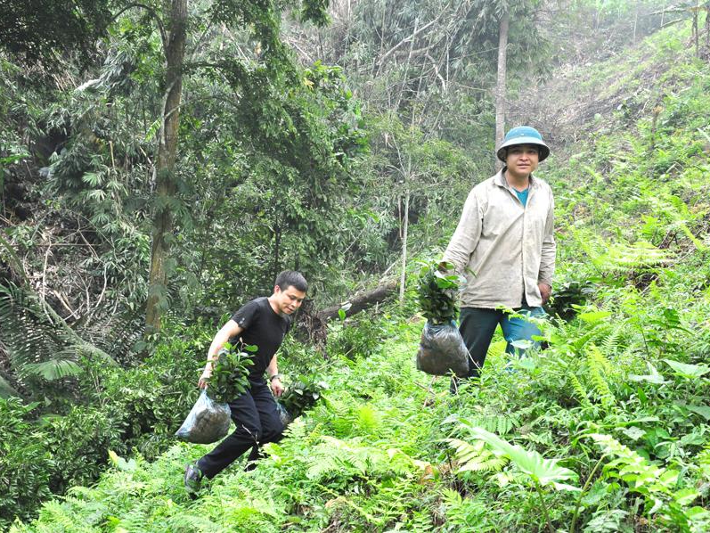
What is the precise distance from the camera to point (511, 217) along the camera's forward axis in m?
4.81

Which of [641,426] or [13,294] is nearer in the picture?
[641,426]

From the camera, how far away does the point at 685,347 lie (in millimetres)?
4049

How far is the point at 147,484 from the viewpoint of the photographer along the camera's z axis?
18.8ft

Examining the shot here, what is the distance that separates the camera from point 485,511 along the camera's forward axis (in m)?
3.30

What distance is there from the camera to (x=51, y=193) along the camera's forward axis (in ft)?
47.2

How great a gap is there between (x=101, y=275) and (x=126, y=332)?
3.27 meters

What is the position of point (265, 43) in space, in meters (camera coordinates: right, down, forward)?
(-1.54, -3.82, 11.05)

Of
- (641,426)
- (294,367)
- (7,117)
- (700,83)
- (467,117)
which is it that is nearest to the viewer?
(641,426)

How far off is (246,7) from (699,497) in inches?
394

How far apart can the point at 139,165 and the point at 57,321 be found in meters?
5.21

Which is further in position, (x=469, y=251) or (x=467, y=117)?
(x=467, y=117)

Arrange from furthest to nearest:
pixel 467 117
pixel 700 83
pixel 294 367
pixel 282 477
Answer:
pixel 467 117, pixel 700 83, pixel 294 367, pixel 282 477

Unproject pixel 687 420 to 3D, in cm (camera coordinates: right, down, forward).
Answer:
(179, 83, 343)

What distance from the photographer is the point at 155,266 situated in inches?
444

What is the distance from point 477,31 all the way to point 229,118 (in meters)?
14.0

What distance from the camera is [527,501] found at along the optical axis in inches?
126

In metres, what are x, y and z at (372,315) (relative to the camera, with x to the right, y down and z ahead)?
(0.41, 1.11, 14.72)

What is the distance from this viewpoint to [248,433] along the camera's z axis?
5.21m

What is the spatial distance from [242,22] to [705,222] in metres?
7.96

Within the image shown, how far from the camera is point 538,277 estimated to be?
203 inches

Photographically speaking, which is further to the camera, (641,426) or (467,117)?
(467,117)

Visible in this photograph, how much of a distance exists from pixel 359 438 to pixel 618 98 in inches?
868
